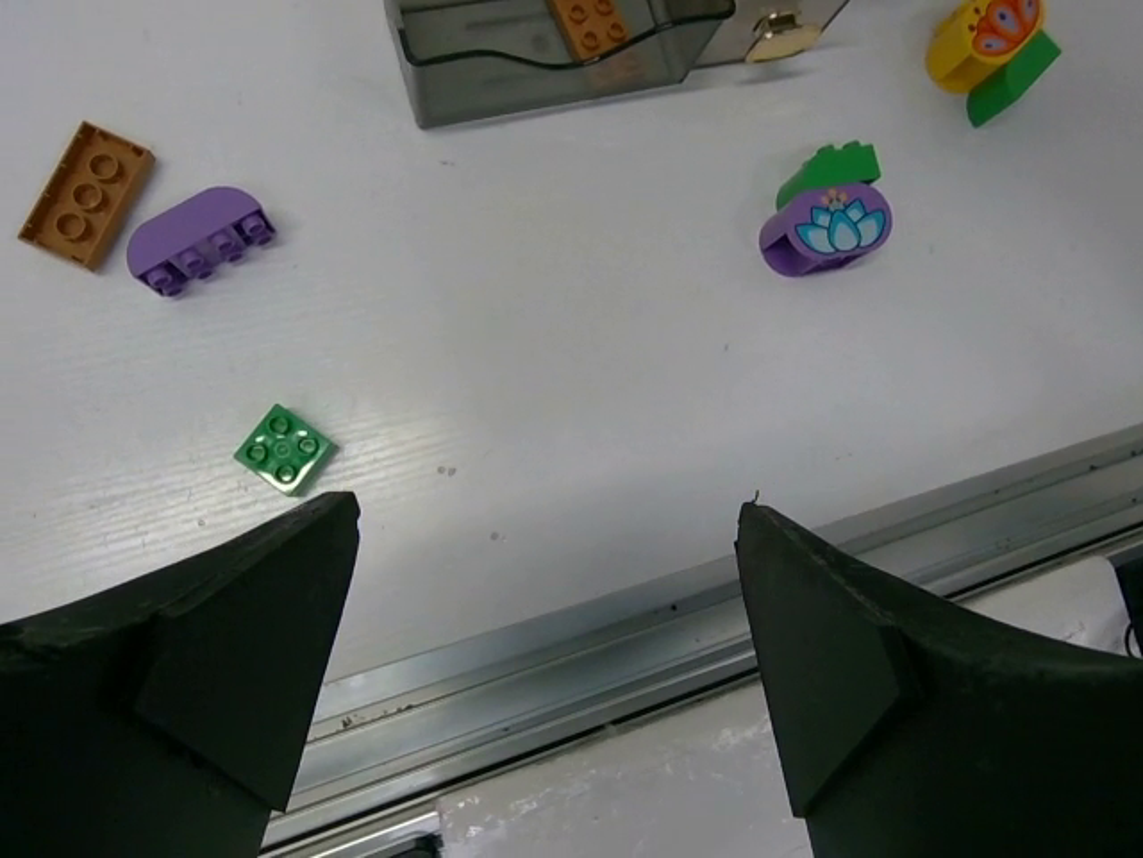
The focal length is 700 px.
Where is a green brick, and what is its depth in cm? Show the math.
Pixel: (283, 451)
Edge pixels: (255, 429), (315, 474)
Apparent size = √((315 - 255)² + (474 - 429)²) = 75 px
Actual size ≈ 3.4 cm
Distance from the camera = focal length · actual size / apparent size = 700 · 3.4 / 75 = 31.7 cm
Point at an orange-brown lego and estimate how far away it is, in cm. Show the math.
Pixel: (100, 174)
Edge pixels: (58, 254), (119, 136)
Apparent size = √((119 - 58)² + (254 - 136)²) = 133 px
Actual size ≈ 6.3 cm
Distance from the camera = focal length · actual size / apparent size = 700 · 6.3 / 133 = 33.2 cm
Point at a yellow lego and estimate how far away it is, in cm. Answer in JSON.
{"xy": [983, 34], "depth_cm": 39.6}
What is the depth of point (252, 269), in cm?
34.3
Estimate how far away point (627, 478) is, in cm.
36.8
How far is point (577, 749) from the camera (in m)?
0.348
